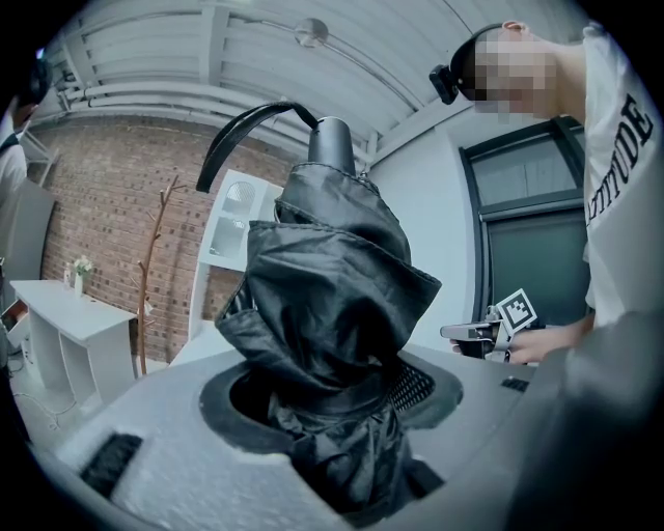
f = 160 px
the point at <214, 304> depth from viewpoint: 106cm
estimated 3D distance, the point at <214, 304> to the point at <455, 188>: 198cm
measured depth of the point at <455, 188>: 84cm
the point at <223, 231>-to-point at <195, 254> depth gap: 15cm
the point at <429, 149> observed depth: 105cm
the point at <425, 243> depth (from camera): 101cm
